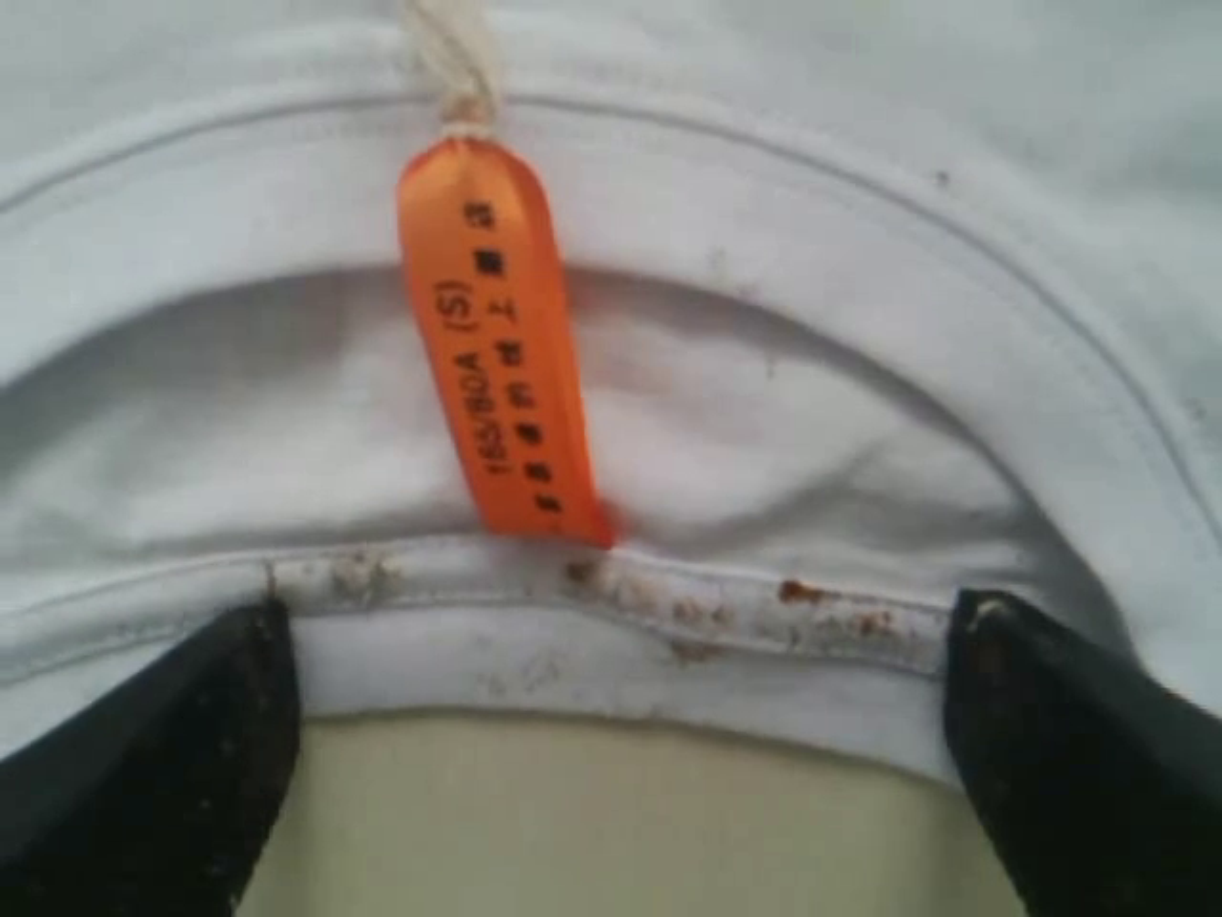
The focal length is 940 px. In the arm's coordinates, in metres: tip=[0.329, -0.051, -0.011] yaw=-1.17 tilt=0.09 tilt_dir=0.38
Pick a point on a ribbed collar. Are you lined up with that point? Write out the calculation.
Ribbed collar: at (632, 660)
Where the gripper would land: (620, 656)
Offset right in the image: about 0.001 m
Offset up in the image: about 0.000 m
Image right, in the arm's axes = (cos(yaw), sin(yaw)) = (cos(-1.17), sin(-1.17)) = (0.390, -0.921)
Image up, in the arm's axes = (-sin(yaw), cos(yaw)) = (0.921, 0.390)
Move = offset right * image right + offset up * image up = 0.001 * (0.390, -0.921) + 0.000 * (0.921, 0.390) = (0.000, -0.001) m
Goal = tip + move = (0.329, -0.051) + (0.000, -0.001) = (0.329, -0.052) m
Length of the move = sqrt(0.000^2 + (-0.001)^2) = 0.001 m
Lined up (within 0.02 m)? 0.001 < 0.02, so yes
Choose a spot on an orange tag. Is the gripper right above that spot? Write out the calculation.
Orange tag: at (499, 342)
Where the gripper would land: (620, 656)
Offset right in the image: about -0.014 m
Offset up in the image: about 0.045 m
Image right, in the arm's axes = (cos(yaw), sin(yaw)) = (cos(-1.17), sin(-1.17)) = (0.390, -0.921)
Image up, in the arm's axes = (-sin(yaw), cos(yaw)) = (0.921, 0.390)
Move = offset right * image right + offset up * image up = -0.014 * (0.390, -0.921) + 0.045 * (0.921, 0.390) = (0.036, 0.030) m
Goal = tip + move = (0.329, -0.051) + (0.036, 0.030) = (0.365, -0.021) m
Length of the move = sqrt(0.036^2 + 0.030^2) = 0.047 m
Lined up (within 0.02 m)? 0.047 >= 0.02, so no
